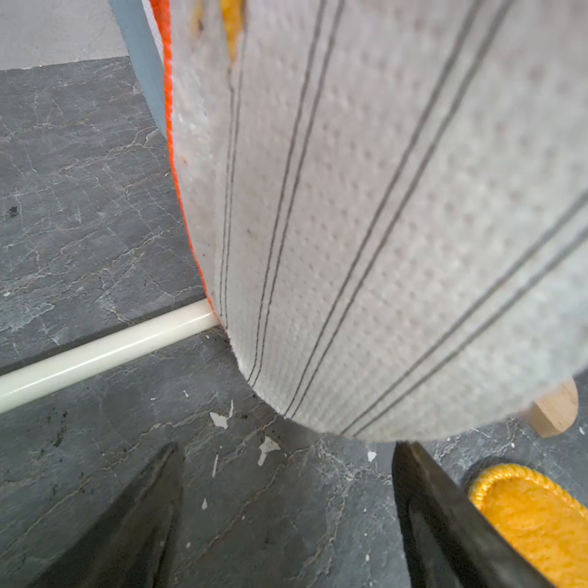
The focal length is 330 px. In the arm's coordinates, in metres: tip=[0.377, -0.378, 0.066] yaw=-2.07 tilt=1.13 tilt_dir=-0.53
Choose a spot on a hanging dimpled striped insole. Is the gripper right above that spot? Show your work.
Hanging dimpled striped insole: at (430, 204)
Where the gripper would land: (280, 491)
Error right in the image ≈ 0.012 m
Error up in the image ≈ 0.016 m
Image right, in the arm's axes = (cos(yaw), sin(yaw)) = (cos(-2.07), sin(-2.07)) = (-0.479, -0.878)
Image up, in the arm's axes = (-sin(yaw), cos(yaw)) = (0.878, -0.479)
Move = error right · image right + error up · image up = 0.012 · (-0.479, -0.878) + 0.016 · (0.878, -0.479) = (0.008, -0.018) m
Goal = tip + move = (0.377, -0.378) + (0.008, -0.018) = (0.385, -0.396) m
Length of the move = √(0.008² + (-0.018)²) = 0.01970 m
Lined up (within 0.02 m)? 0.01970 < 0.02, so yes
